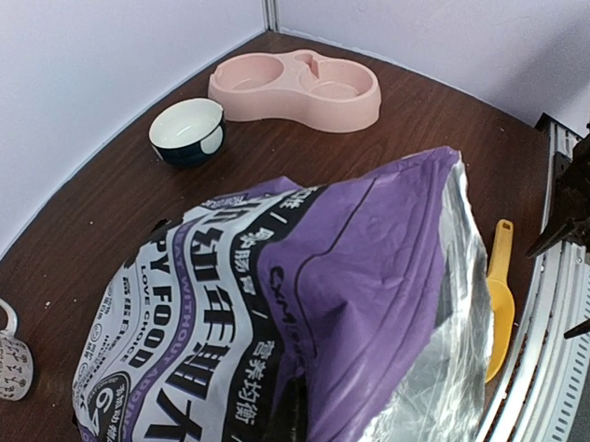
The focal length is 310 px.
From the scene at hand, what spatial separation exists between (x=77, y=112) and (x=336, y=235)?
561 millimetres

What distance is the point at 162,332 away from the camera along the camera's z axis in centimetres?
15.0

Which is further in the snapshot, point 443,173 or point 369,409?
point 443,173

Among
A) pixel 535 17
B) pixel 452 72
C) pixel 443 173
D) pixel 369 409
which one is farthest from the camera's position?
pixel 452 72

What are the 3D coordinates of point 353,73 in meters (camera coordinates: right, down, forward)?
(0.101, -0.260, 0.502)

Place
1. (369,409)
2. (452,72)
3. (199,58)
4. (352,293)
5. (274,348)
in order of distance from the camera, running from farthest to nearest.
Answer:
(199,58), (452,72), (274,348), (352,293), (369,409)

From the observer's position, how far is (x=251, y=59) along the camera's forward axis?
21.02 inches

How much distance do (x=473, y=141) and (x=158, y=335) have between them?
20.48 inches

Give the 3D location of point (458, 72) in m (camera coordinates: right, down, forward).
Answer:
(0.351, -0.327, 0.566)

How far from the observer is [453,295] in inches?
4.75

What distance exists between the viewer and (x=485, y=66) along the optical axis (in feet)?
1.692

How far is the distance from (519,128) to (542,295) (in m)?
0.341

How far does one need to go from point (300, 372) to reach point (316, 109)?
425 mm

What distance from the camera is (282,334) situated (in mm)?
103

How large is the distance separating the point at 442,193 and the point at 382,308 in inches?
2.78

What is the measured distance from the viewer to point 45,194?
45.0cm

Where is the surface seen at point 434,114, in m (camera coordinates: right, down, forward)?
(0.245, -0.189, 0.494)

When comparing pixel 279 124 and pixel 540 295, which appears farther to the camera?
pixel 279 124

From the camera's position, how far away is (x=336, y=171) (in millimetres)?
429

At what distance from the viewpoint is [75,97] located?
1.411ft

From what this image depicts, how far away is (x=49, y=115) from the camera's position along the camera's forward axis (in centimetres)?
40.2

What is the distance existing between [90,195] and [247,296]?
1.491 feet

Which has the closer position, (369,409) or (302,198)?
(369,409)
